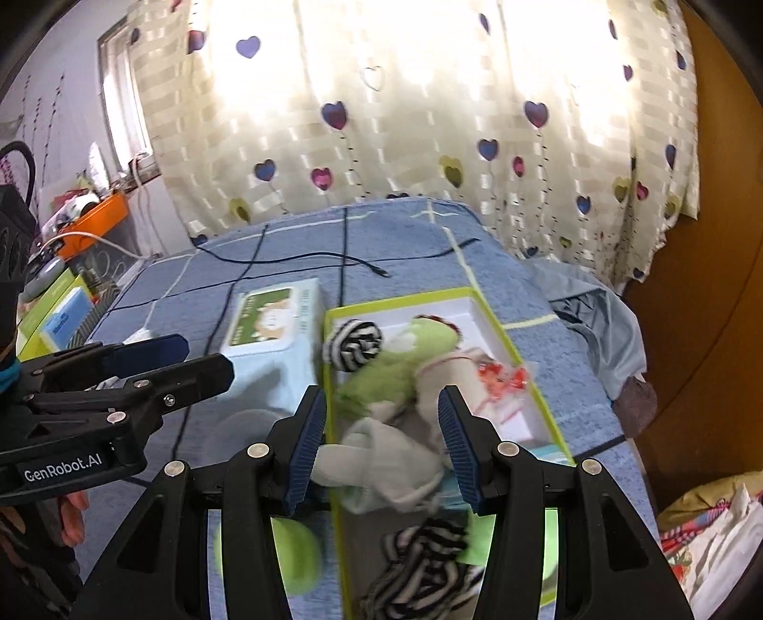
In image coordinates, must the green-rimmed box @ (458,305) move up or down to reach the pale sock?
down
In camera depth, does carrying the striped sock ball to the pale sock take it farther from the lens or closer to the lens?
closer
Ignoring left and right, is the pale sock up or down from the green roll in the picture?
down
